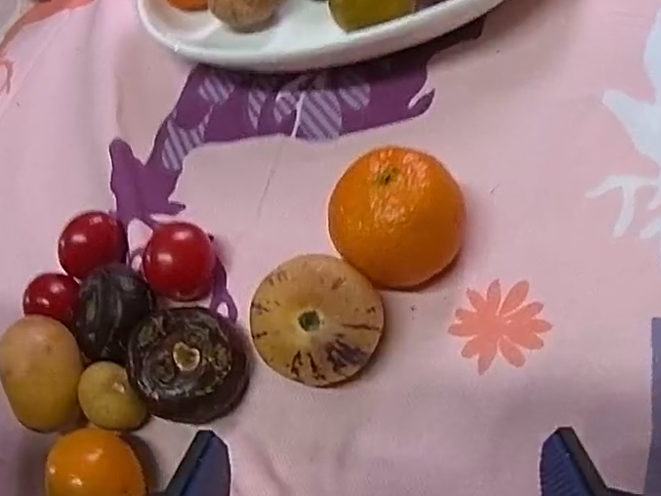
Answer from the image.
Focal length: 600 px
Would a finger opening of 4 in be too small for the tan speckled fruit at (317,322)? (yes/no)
No.
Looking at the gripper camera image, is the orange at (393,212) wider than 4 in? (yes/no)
No.
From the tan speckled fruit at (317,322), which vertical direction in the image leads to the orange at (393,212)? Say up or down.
Up.
